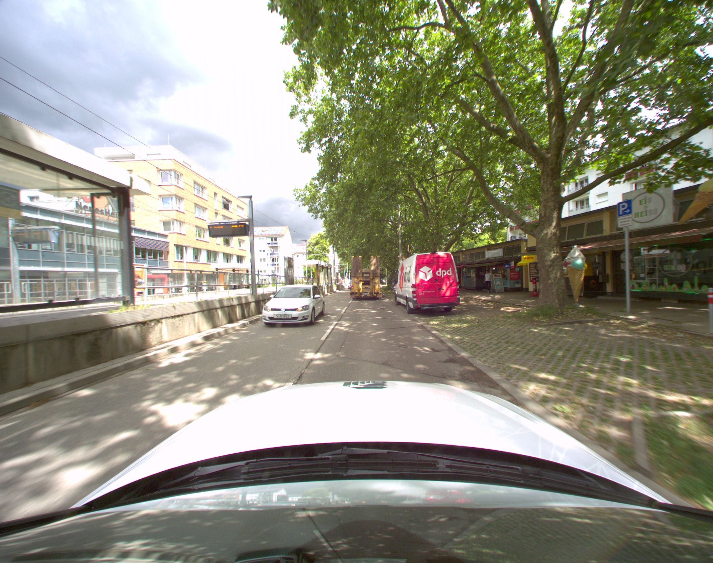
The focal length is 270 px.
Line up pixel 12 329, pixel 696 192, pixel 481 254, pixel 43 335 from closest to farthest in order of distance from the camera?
1. pixel 12 329
2. pixel 43 335
3. pixel 696 192
4. pixel 481 254

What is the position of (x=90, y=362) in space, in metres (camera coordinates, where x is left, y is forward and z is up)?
(4.58, 4.50, -1.38)

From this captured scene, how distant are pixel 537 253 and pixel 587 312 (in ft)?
7.57

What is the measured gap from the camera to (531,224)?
9601mm

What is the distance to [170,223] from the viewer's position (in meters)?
30.0

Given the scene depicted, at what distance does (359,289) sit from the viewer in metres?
20.9

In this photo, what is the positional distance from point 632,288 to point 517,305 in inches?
163

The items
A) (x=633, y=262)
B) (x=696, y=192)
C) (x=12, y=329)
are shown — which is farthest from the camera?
(x=633, y=262)

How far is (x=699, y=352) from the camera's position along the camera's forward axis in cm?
463

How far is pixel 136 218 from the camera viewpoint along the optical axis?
2966cm

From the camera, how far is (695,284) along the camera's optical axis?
873 cm

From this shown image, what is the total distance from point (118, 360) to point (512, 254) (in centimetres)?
2345

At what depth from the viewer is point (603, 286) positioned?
12.3 m

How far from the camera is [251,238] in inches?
449

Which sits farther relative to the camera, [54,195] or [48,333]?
[54,195]

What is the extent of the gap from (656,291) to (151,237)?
37309mm

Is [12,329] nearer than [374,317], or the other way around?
[12,329]

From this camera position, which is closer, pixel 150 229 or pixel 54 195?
pixel 54 195

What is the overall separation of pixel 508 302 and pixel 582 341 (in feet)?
25.8

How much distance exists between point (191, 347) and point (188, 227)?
31.4 m

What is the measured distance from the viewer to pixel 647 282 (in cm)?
1024

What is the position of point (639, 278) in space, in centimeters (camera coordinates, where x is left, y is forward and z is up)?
(-1105, 1061, 7)

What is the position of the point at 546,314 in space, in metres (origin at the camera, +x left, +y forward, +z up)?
(-5.89, 8.47, -1.09)
